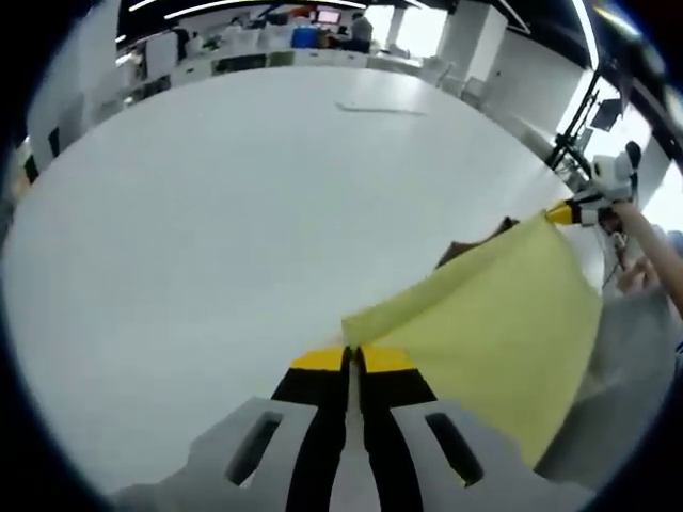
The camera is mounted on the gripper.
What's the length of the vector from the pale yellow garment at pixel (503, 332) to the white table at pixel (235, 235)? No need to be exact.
The straight-line distance between the pale yellow garment at pixel (503, 332) and the white table at pixel (235, 235) is 237mm.
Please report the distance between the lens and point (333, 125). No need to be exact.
In camera coordinates, point (333, 125) has a depth of 316mm.
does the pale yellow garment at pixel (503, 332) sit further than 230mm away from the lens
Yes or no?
no
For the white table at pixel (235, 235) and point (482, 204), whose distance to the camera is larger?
Measured from the camera, the farther of the white table at pixel (235, 235) and point (482, 204) is point (482, 204).
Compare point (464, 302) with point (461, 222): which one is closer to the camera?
Checking point (464, 302) against point (461, 222), the one with less depth is point (464, 302).
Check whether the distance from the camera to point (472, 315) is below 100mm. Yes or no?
no
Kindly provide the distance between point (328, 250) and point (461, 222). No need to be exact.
The distance from point (328, 250) to point (461, 222) is 151mm.
